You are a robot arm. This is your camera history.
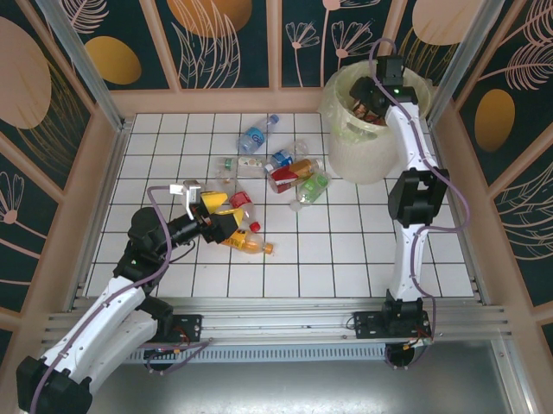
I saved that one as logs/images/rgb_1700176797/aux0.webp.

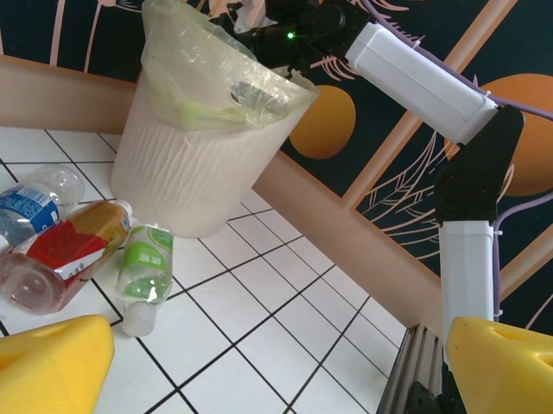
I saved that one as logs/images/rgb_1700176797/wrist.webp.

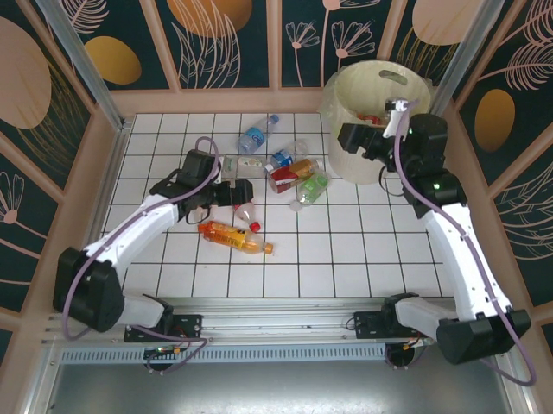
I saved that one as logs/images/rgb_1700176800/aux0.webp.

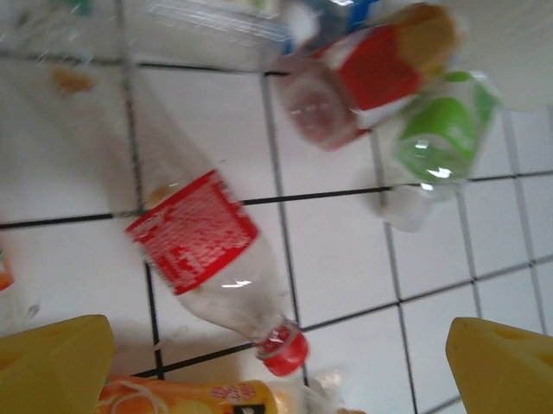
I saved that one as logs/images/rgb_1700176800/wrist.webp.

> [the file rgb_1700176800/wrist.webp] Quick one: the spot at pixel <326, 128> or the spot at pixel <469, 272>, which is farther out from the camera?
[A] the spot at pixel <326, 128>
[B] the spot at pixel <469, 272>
[B]
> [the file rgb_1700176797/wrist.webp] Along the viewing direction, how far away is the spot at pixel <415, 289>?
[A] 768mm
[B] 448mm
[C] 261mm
[A]
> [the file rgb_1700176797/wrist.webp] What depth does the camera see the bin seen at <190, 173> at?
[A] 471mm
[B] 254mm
[A]
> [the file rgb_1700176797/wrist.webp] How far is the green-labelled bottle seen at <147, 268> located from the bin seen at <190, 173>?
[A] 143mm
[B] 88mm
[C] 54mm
[A]
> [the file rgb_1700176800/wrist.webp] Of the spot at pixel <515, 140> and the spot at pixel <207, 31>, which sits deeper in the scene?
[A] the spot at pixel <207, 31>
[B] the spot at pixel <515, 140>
[B]
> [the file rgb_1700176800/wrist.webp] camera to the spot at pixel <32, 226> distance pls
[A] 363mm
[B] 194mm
[B]
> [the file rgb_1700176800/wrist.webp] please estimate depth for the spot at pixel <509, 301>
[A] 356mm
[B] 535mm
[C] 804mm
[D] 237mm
[A]
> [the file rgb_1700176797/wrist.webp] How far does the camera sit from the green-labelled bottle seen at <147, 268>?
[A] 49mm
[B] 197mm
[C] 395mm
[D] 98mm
[C]
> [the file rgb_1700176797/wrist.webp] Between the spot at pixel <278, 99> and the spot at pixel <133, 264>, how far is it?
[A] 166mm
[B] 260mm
[B]
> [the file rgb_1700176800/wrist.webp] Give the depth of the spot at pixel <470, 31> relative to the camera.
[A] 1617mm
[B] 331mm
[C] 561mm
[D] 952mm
[B]
